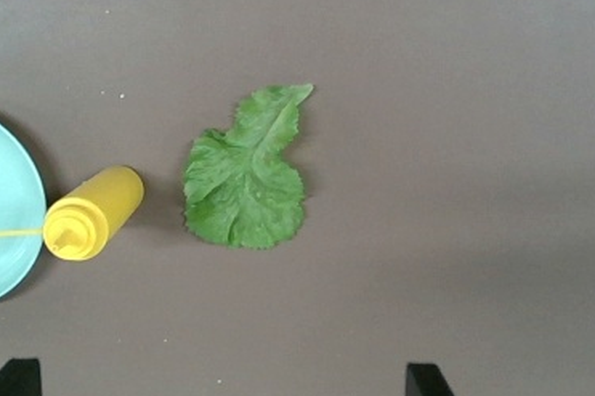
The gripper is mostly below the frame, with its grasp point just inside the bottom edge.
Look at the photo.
Does reaching the yellow squeeze bottle mean moving the hand left or right?
Answer:
left
The distance from the gripper fingertips to the leaf is what, in meters? Digits only.
Answer:
0.414
Tell me how much farther the gripper must advance to line up with the yellow squeeze bottle. Use meters. Digits only.
Answer:
0.276
